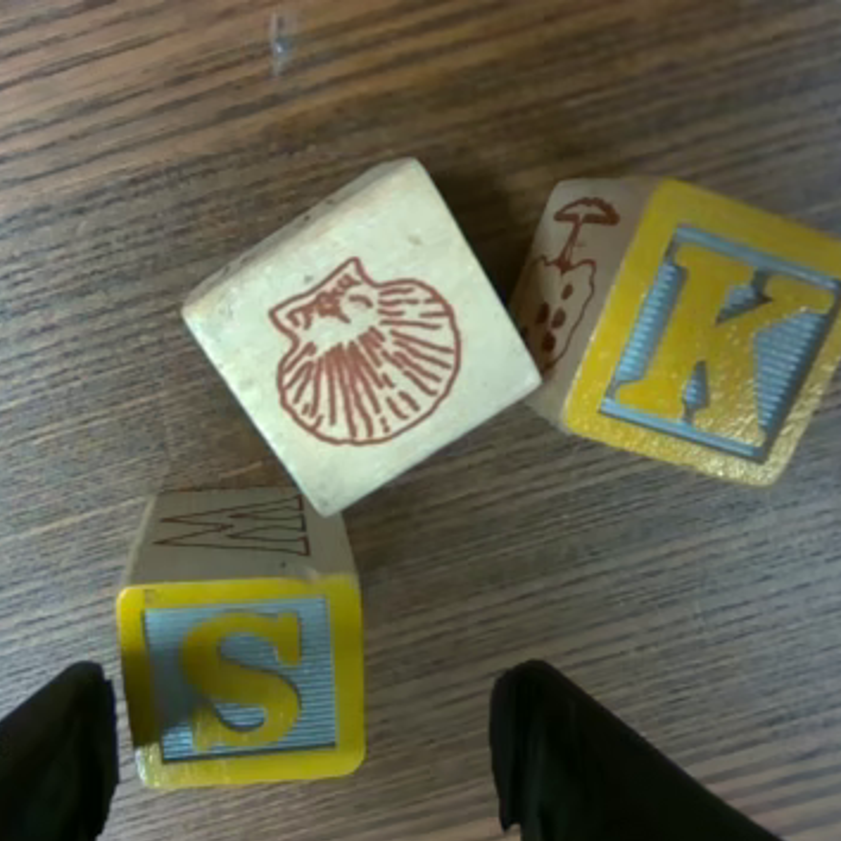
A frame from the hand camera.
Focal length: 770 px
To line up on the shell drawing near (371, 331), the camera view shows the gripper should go up.
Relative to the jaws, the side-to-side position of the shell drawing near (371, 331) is 0.7 centimetres right.
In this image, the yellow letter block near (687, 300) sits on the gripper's right.
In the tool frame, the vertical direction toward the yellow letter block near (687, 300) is up.
